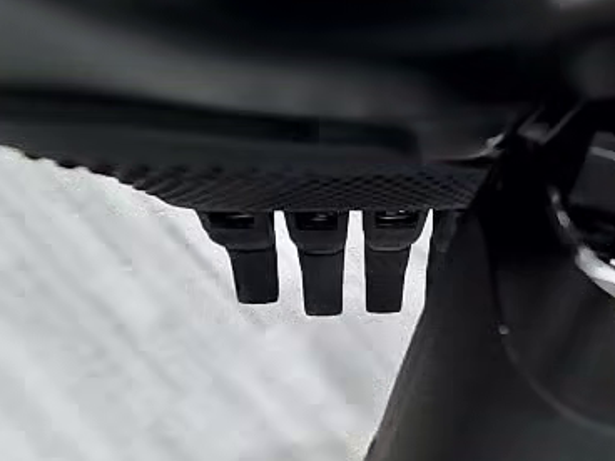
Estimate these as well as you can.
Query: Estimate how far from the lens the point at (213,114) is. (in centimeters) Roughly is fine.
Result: 6 cm
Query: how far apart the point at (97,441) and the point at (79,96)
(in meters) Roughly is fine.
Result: 0.66 m
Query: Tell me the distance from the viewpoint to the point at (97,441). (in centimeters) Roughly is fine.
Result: 62 cm
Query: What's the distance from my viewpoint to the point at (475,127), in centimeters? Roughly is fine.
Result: 6 cm
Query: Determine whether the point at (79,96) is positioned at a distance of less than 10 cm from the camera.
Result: yes
